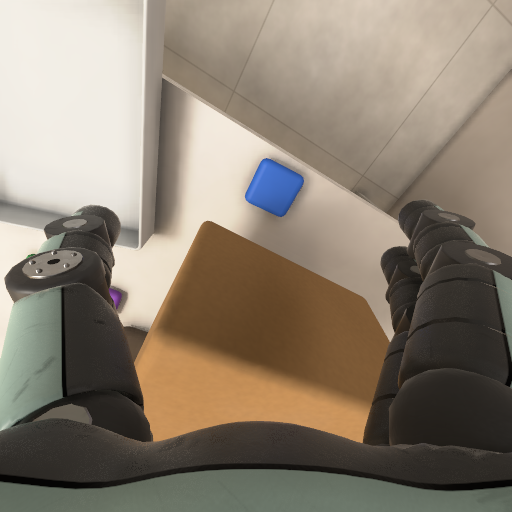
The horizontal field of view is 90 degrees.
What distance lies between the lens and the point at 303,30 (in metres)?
0.826

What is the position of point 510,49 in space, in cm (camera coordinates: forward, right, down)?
(85.2, 84.8, -68.8)

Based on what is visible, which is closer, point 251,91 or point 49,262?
point 49,262

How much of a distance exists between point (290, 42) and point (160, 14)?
2.630 feet

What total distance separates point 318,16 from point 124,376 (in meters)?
1.109

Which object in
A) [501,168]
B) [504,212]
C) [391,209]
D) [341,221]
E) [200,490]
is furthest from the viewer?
[391,209]

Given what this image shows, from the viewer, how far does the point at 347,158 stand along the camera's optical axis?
102.5 centimetres

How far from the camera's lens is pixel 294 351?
0.172 m

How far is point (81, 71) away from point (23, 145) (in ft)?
0.383

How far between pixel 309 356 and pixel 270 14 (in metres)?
1.042

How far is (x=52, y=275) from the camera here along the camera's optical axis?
8.1cm

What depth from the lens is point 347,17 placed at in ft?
2.658

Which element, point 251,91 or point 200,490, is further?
point 251,91

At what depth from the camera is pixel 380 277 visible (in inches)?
15.93

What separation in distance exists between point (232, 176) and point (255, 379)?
24.8 cm

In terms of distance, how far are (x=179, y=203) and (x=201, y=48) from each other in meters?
0.802

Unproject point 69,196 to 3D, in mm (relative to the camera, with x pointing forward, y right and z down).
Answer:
(333, -243, -77)

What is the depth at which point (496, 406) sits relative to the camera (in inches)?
1.58

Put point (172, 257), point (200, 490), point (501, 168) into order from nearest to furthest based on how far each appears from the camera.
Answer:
1. point (200, 490)
2. point (172, 257)
3. point (501, 168)

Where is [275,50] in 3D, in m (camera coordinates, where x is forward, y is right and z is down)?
(0.851, 0.065, -0.684)

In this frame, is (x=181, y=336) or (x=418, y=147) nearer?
(x=181, y=336)

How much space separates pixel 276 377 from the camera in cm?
15.0

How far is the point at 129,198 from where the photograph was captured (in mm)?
334
